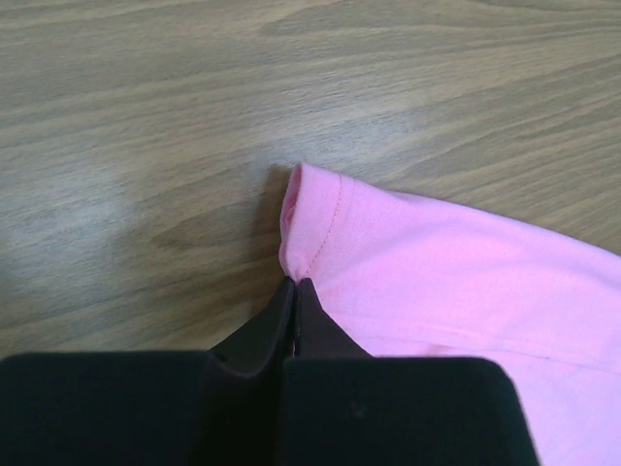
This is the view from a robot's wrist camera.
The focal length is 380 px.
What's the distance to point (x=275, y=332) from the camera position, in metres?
0.089 m
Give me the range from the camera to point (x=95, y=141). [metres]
0.138 m
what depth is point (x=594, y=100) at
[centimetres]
22.4 cm
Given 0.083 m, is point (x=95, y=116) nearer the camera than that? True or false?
false
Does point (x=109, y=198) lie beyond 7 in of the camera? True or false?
false
